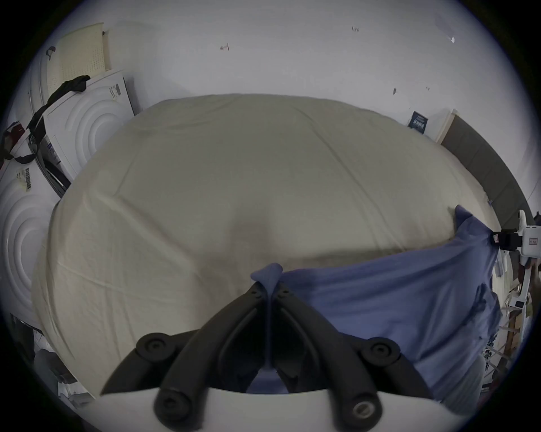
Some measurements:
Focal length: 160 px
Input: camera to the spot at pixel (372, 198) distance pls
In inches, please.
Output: 9.2 inches
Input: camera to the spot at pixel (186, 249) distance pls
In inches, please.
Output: 6.7 inches
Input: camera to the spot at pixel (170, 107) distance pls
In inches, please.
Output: 19.9 inches
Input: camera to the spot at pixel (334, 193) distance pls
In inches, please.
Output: 9.1 inches
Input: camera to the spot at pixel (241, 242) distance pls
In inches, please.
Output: 7.1 inches
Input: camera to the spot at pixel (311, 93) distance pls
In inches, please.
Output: 26.7 inches
